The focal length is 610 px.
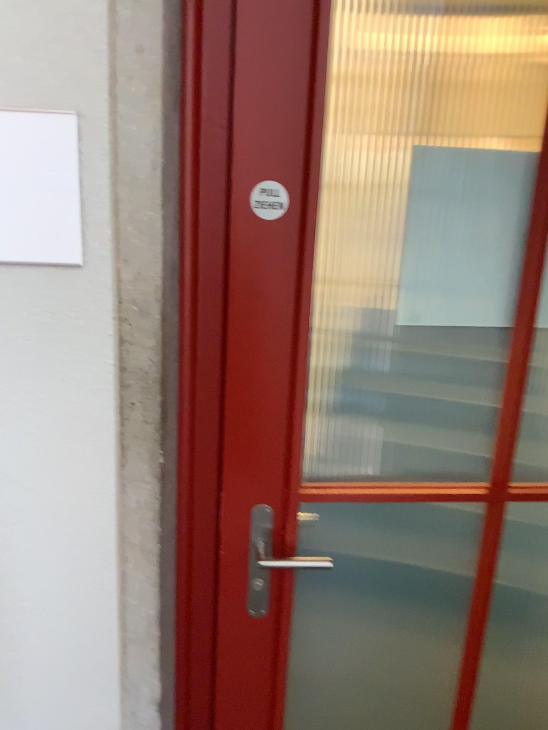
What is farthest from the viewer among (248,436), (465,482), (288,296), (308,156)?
(465,482)

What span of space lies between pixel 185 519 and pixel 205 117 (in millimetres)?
687

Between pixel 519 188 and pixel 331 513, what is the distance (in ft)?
2.14

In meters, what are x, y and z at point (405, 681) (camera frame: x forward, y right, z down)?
(1.23, 0.27, 0.66)

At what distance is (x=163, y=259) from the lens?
881 millimetres

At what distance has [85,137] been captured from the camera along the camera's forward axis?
33.7 inches

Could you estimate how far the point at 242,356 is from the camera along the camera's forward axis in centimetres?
102

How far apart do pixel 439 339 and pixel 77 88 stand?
0.72 m

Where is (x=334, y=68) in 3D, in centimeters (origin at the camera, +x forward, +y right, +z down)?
(89, 9, -43)

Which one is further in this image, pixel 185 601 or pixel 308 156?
pixel 185 601

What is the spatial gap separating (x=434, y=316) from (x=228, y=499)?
1.61 ft

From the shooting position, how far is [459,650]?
3.94 ft

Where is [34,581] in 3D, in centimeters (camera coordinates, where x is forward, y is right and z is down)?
(103, -40, 38)

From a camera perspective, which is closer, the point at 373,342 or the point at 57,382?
the point at 57,382

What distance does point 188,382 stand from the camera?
1035 millimetres

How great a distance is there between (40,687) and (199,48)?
3.65 feet

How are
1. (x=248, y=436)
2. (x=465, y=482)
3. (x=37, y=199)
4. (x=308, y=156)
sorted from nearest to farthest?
(x=37, y=199), (x=308, y=156), (x=248, y=436), (x=465, y=482)

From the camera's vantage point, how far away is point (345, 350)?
3.59 ft

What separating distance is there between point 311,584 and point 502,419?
471 mm

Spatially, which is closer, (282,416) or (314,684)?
(282,416)

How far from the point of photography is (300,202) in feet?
3.12

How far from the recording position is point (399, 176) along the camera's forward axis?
998 millimetres

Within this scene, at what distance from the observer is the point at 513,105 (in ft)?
3.19
